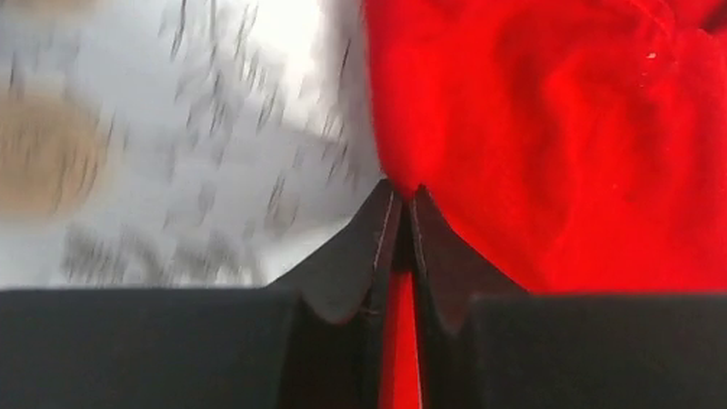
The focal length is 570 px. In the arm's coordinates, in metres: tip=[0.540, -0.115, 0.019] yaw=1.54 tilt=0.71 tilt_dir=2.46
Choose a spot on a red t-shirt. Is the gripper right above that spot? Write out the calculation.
Red t-shirt: pixel (562, 64)
Spot straight below the gripper: (399, 193)
Error right in the image ≈ 0.047 m
Error up in the image ≈ 0.031 m
Image right, in the arm's axes = (cos(yaw), sin(yaw)) = (cos(1.54), sin(1.54)) = (0.031, 1.000)
Image up, in the arm's axes = (-sin(yaw), cos(yaw)) = (-1.000, 0.031)
Move = error right · image right + error up · image up = 0.047 · (0.031, 1.000) + 0.031 · (-1.000, 0.031) = (-0.030, 0.048) m
Target = tip + move = (0.540, -0.115) + (-0.030, 0.048) = (0.510, -0.067) m
Length of the move = √((-0.030)² + 0.048²) = 0.057 m
Lined up (within 0.02 m)? 0.057 ≥ 0.02, so no
